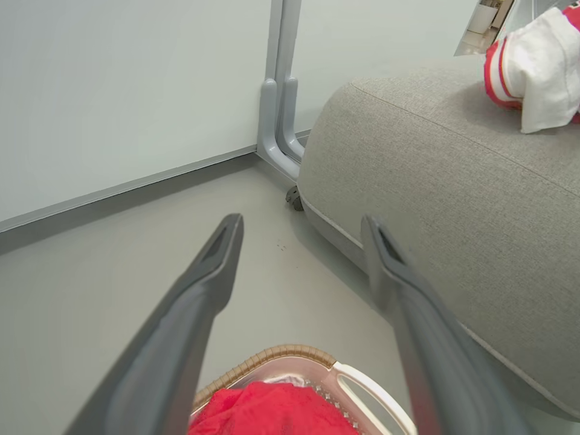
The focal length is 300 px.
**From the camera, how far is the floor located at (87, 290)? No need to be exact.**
0.47 m, roughly.

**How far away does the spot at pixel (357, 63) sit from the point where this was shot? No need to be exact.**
It's 0.82 m away.

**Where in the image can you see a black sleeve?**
This photo doesn't show any black sleeve.

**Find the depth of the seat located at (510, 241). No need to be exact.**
The seat located at (510, 241) sits about 0.31 m away.

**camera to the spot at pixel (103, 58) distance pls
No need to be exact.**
I'd estimate 0.41 m.

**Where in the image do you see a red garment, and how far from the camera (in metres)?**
(275, 411), 0.23 m

